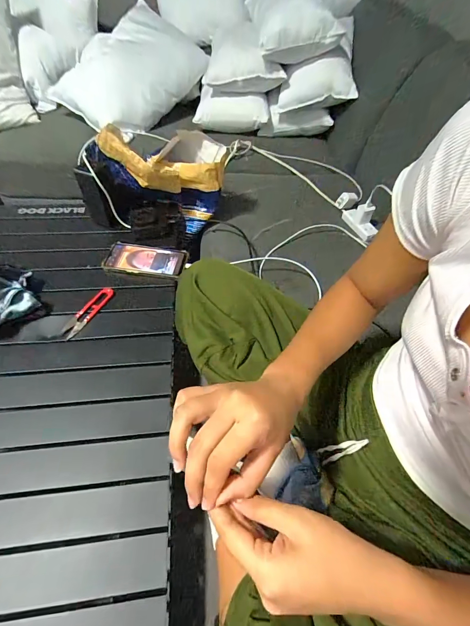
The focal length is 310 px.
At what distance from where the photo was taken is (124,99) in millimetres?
1154

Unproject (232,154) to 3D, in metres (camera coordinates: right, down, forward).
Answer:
(-0.005, -0.540, 1.063)

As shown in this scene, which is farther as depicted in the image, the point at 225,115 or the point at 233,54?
the point at 225,115

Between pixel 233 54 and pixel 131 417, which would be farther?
pixel 233 54

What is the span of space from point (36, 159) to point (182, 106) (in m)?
0.565

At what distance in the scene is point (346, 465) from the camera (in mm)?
394

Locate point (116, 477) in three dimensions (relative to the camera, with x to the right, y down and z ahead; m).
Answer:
(-0.159, 0.222, 0.418)

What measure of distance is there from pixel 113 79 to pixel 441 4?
3.221ft

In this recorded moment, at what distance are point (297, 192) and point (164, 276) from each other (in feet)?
1.774

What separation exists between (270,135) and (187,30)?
0.537 meters

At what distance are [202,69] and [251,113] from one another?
369 millimetres

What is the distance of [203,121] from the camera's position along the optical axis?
1.123m

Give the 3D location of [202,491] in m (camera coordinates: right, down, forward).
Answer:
(-0.024, 0.134, 0.231)

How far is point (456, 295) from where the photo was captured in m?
0.220

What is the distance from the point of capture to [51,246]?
0.707 meters

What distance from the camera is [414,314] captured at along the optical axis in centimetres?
28.4

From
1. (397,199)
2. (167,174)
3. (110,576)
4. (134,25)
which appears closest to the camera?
(397,199)

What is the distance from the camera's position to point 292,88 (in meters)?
1.030

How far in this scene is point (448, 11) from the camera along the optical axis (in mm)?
710

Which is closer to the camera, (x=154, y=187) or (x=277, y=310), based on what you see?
(x=277, y=310)

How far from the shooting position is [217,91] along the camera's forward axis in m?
1.059

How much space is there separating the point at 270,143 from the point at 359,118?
1.043 ft

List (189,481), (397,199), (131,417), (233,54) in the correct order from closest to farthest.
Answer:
(189,481) < (397,199) < (131,417) < (233,54)
